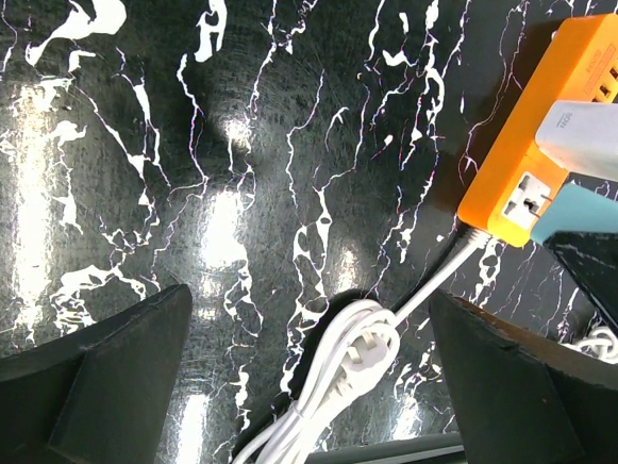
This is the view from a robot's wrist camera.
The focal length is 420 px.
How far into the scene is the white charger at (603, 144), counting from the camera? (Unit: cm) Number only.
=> 22.9
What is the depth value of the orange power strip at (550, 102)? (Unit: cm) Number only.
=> 27.1
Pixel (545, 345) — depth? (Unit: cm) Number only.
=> 9.1
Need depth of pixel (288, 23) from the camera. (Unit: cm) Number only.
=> 22.3
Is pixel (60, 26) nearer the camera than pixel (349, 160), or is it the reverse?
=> pixel (60, 26)
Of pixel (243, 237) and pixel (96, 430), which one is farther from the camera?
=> pixel (243, 237)
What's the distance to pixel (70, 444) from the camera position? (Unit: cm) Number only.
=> 7.5
